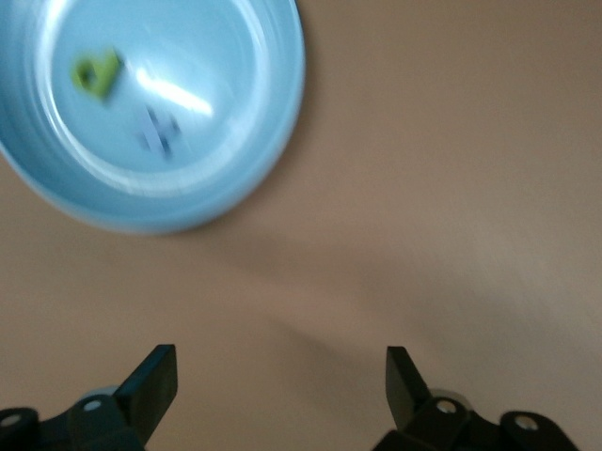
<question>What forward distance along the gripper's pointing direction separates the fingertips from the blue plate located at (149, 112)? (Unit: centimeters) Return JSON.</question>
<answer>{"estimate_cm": 8.0}</answer>
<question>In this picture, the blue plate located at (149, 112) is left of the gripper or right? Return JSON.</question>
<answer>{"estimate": "left"}</answer>
